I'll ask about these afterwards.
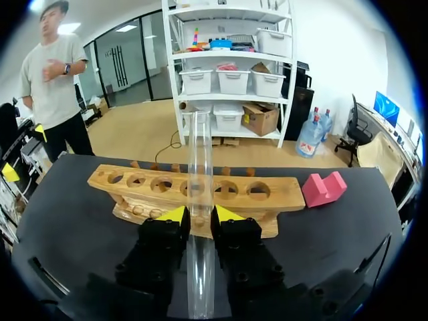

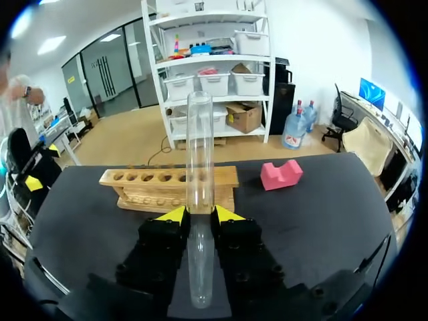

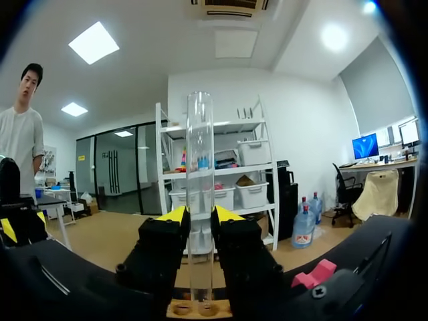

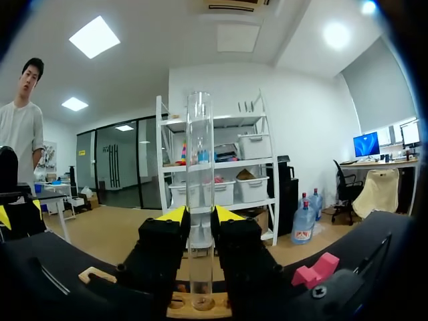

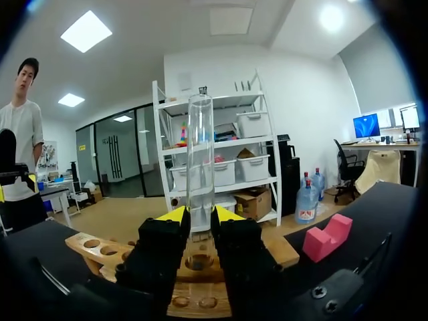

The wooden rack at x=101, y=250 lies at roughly 0.09 m from the camera.
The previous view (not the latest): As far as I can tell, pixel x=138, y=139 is 3.19 m from the camera.
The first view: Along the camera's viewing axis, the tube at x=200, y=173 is 0.10 m out.
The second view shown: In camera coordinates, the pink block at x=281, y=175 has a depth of 0.26 m.
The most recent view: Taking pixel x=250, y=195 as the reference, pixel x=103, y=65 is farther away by 0.24 m.
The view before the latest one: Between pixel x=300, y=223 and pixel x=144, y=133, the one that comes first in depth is pixel x=300, y=223.
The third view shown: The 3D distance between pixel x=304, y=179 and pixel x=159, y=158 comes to 1.95 m.
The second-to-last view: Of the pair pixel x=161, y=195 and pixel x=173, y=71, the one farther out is pixel x=173, y=71.
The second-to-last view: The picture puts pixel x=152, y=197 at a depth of 3.12 m.
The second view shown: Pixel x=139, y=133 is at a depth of 2.13 m.
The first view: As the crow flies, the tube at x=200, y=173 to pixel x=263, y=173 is 0.18 m.
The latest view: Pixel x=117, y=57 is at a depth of 1.53 m.
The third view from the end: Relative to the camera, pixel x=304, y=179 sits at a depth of 1.68 m.
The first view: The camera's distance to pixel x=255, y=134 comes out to 1.42 m.
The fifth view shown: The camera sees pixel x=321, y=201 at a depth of 1.40 m.
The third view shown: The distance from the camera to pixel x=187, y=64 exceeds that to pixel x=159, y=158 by 0.41 m.
